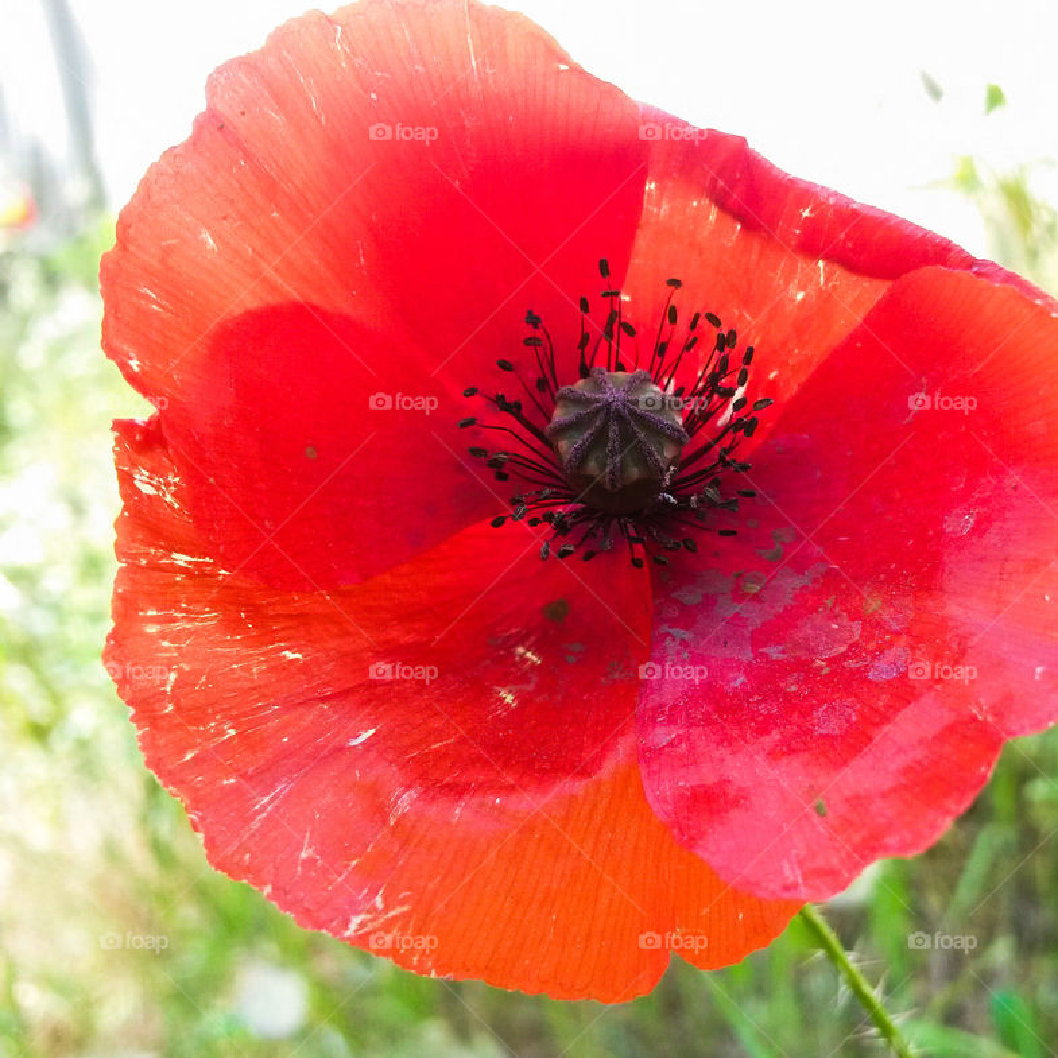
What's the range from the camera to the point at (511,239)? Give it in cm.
11.0 cm
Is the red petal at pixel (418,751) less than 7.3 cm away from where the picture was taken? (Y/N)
N
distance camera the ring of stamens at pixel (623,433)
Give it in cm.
10.8 cm
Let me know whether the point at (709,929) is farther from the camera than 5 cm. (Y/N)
Y
